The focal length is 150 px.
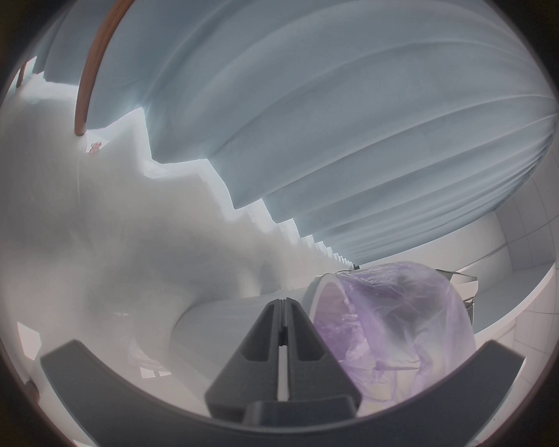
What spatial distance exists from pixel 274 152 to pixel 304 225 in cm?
38.6

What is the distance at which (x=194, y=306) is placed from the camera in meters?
0.240

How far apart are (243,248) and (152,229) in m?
0.240

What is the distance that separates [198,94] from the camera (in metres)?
0.139

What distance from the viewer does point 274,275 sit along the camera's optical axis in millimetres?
489

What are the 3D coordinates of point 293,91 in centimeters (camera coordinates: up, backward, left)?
(23.2, -20.9, -2.4)

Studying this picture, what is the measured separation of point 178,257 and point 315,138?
1.088 feet

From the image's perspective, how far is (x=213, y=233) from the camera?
13.45 inches

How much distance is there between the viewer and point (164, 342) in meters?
0.164

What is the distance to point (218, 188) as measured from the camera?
38.2 centimetres

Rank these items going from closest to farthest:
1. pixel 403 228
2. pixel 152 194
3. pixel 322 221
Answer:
pixel 152 194, pixel 322 221, pixel 403 228

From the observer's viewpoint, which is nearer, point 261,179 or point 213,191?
point 261,179

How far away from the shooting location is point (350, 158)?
1.138 ft

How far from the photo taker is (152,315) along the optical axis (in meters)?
0.169

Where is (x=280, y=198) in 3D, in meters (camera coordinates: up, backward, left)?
(0.078, -0.447, -0.004)

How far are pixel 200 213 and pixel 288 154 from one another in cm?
23.4

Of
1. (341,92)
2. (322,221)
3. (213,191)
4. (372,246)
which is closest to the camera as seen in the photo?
(341,92)

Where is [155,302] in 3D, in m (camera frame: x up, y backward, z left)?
(-0.127, -0.183, 0.199)

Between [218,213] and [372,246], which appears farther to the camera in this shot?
[372,246]

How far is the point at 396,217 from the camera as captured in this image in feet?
2.048

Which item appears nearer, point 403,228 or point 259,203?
point 259,203

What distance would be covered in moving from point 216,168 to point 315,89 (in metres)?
0.260

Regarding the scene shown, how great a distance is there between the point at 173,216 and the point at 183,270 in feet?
0.359
